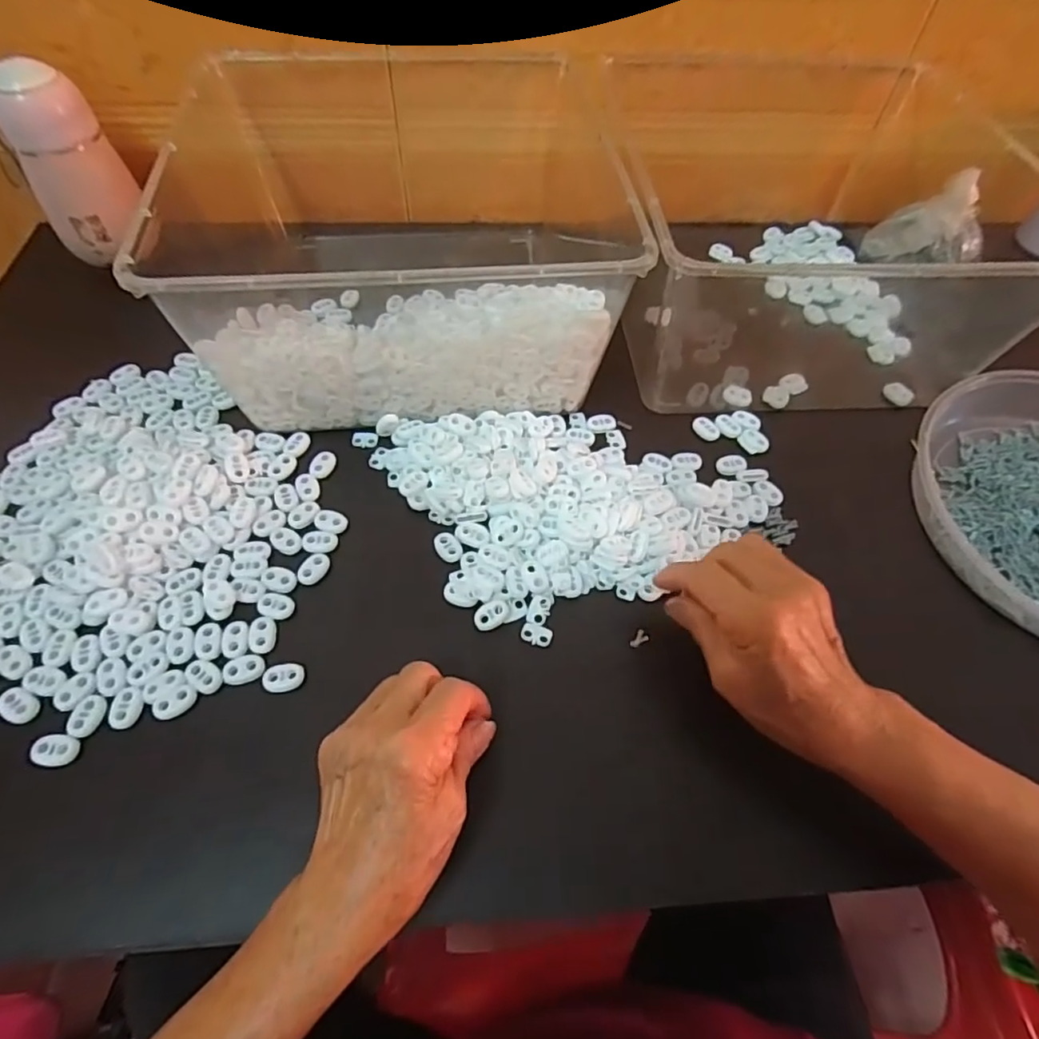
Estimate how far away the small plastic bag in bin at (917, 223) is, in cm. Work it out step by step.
Endpoints: (859, 244), (982, 243)
Real size ≈ 11.8 cm
Size in the image = sqrt((982 - 859)^2 + (244 - 243)^2) = 123 px
Focal length ≈ 580 px
Distance from the camera = focal length * real size / size in the image = 580 * 11.8 / 123 = 55.6 cm
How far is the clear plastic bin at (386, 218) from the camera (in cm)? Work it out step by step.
Endpoints: (117, 255), (659, 255)
Real size ≈ 42.9 cm
Size in the image = 659 - 117 = 542 px
Distance from the camera = focal length * real size / size in the image = 580 * 42.9 / 542 = 45.9 cm
